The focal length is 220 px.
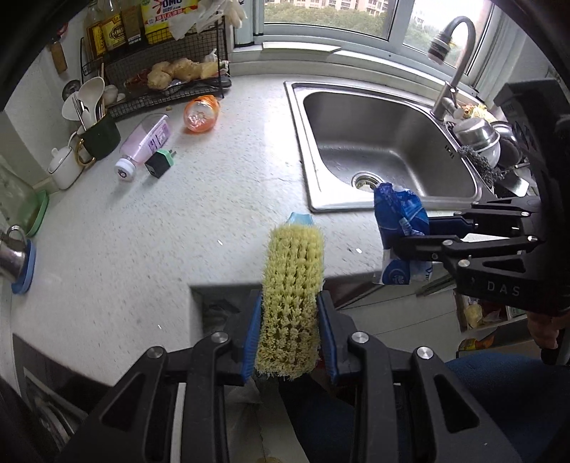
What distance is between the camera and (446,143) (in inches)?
17.01

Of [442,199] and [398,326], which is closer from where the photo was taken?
[442,199]

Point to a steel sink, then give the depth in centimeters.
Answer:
(296, 107), 39.7 centimeters

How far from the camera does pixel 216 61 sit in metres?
0.372

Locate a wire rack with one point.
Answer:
[155,99]

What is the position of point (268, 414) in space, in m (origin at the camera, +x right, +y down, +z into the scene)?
(-0.092, 0.785, 0.743)

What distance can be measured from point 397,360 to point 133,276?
0.289 m

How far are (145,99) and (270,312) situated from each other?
1.900ft

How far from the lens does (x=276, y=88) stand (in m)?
0.446

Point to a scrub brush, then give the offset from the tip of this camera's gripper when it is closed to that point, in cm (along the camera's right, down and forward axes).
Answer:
(292, 285), offset (0.2, -1.0, -1.3)

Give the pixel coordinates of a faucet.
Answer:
(470, 50)

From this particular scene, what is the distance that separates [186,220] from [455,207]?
1.430ft

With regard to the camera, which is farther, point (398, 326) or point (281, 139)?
point (398, 326)

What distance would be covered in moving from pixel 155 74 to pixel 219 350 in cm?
54.5

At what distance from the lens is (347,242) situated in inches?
10.38

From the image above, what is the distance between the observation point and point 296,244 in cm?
12.6

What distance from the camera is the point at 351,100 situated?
482 mm

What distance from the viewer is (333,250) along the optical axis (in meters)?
0.258

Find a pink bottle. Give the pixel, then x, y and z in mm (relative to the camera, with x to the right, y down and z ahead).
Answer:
(146,141), at (-245, -170, 287)

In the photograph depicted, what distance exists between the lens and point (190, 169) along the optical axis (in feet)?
0.987

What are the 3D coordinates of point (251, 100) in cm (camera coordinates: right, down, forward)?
(-8.4, -31.4, 41.2)

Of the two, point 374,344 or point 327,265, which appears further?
point 327,265

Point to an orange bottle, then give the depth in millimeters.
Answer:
(201, 114), 302 millimeters
